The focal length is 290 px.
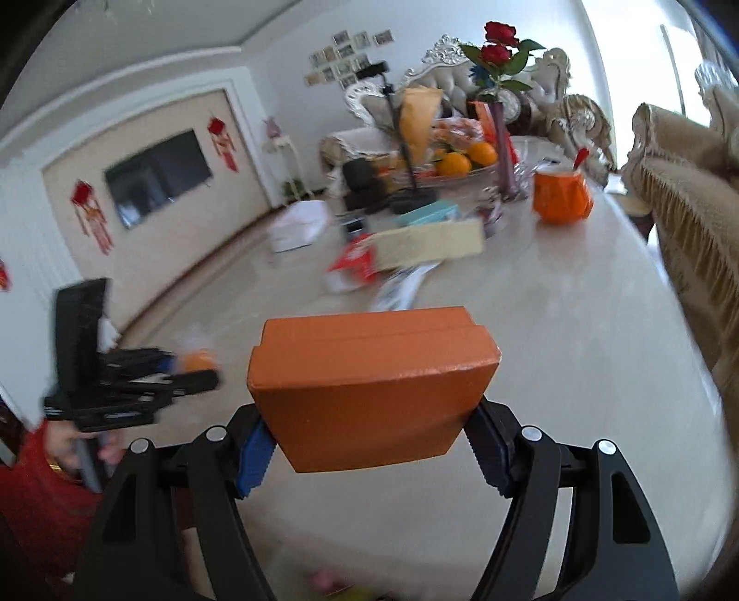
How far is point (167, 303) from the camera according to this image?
2318 millimetres

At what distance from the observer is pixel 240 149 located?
3.001 m

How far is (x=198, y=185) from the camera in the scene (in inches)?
102.74

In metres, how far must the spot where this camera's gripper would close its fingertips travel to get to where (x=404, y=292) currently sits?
0.179

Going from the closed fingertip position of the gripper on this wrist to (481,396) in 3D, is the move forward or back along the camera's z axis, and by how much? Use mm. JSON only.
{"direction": "back", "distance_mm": 40}

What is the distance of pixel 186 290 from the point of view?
246.9 cm

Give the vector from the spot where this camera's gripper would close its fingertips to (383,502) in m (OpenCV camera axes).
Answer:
(0.005, 0.090, 0.020)

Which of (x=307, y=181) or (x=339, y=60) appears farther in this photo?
(x=307, y=181)

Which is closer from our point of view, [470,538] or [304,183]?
[470,538]

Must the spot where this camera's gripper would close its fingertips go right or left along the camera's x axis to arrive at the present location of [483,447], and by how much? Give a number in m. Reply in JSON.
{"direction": "right", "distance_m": 0.036}

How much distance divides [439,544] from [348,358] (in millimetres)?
137

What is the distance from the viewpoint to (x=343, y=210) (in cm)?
71.6

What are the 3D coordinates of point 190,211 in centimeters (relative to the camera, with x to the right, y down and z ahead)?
(-207.4, -104.5, 259.7)

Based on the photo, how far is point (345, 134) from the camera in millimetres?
1576

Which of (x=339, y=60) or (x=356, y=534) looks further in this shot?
(x=339, y=60)

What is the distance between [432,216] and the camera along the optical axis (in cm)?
38.5

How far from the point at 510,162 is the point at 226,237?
11.174 ft

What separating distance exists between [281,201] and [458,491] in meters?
4.057

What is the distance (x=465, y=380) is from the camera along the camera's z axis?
0.265 ft

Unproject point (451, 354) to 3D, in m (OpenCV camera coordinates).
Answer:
(0.023, 0.015, 0.080)

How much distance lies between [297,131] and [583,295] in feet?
12.276

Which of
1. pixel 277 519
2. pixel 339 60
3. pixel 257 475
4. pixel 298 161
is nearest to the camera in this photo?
pixel 257 475

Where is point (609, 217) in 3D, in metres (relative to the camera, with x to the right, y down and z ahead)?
(0.398, -0.146, 0.337)

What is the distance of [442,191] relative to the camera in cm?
62.6

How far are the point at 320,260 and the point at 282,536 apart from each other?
0.423 metres

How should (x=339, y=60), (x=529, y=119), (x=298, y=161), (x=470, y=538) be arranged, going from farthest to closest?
(x=298, y=161)
(x=339, y=60)
(x=529, y=119)
(x=470, y=538)

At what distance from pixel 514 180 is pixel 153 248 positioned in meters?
3.195
